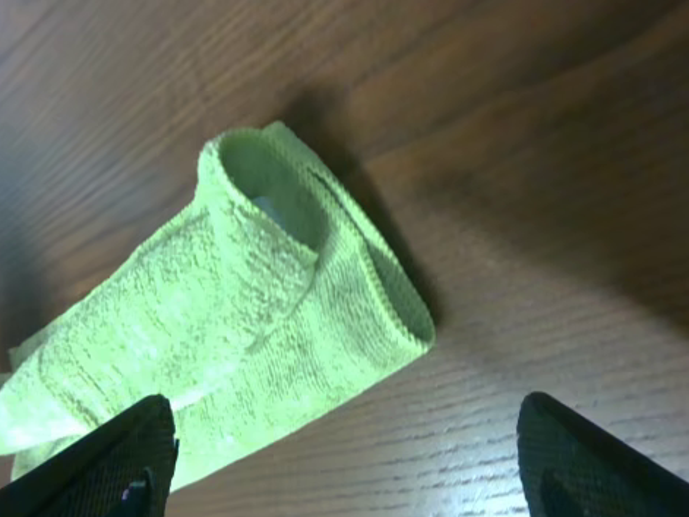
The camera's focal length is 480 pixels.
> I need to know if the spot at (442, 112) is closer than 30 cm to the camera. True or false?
True
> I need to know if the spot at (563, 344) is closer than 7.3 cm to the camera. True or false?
False
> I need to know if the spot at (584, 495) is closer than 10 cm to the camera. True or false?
True
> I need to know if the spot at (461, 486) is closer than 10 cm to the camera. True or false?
False
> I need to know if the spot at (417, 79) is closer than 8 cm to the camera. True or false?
False
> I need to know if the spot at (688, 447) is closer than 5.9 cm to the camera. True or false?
False
